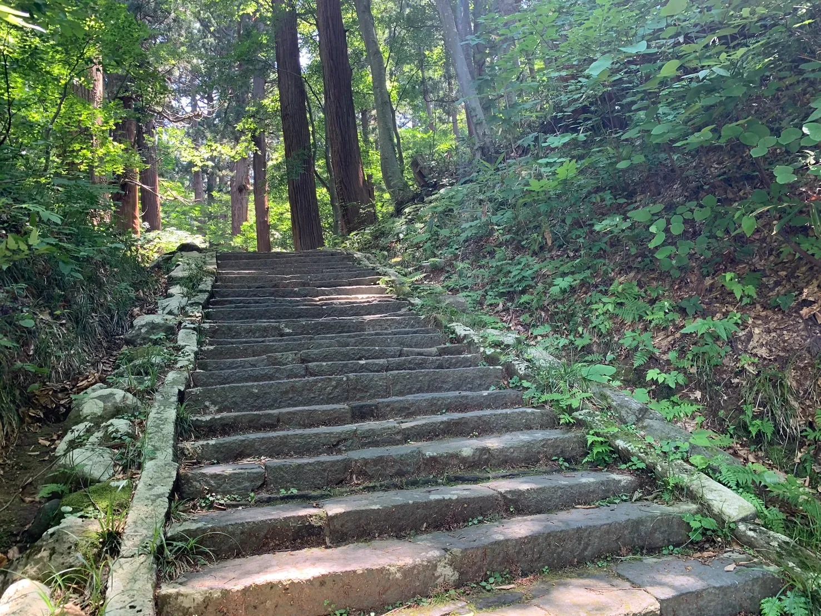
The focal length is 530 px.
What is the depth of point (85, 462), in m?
3.045
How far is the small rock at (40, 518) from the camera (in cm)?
270.1
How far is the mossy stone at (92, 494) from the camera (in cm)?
278.3
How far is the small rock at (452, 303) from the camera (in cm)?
643.0
